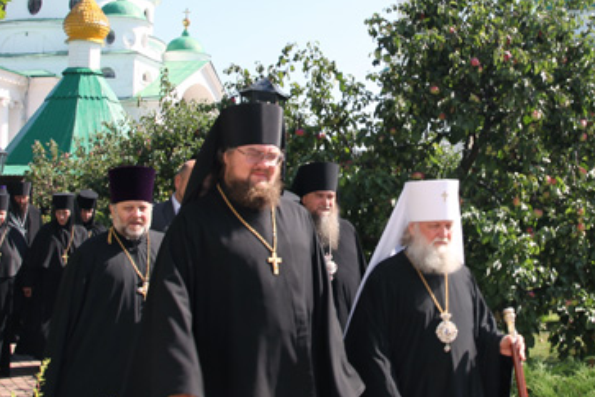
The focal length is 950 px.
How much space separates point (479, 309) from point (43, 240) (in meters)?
6.21

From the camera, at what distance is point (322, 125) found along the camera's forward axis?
766 centimetres

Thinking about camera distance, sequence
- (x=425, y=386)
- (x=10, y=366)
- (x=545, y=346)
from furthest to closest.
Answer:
(x=545, y=346), (x=10, y=366), (x=425, y=386)

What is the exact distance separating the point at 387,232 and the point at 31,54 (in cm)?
5171

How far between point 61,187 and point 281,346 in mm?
20094

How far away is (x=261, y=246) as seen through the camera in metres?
4.08

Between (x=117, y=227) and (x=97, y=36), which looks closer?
(x=117, y=227)

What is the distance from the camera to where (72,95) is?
3046 cm

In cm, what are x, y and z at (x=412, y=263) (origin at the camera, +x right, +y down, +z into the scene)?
(58, 32, 475)

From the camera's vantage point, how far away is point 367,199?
7354mm

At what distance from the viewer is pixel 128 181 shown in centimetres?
608

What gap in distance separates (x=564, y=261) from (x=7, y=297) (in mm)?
6370

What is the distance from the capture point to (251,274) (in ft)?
13.1

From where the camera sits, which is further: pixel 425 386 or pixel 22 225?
pixel 22 225

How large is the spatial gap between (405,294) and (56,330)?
217 cm

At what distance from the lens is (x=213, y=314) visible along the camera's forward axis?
4.00m

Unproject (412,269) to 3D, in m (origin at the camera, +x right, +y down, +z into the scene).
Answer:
(0.58, 0.36, 4.74)

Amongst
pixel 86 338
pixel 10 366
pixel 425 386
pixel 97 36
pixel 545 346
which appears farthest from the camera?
pixel 97 36

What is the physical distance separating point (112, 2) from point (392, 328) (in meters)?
50.8

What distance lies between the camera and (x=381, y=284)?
4.72 m

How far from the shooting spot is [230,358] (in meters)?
3.95

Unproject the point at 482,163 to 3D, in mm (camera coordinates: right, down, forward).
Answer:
(1458, -275, 7351)

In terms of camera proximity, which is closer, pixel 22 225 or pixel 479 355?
pixel 479 355
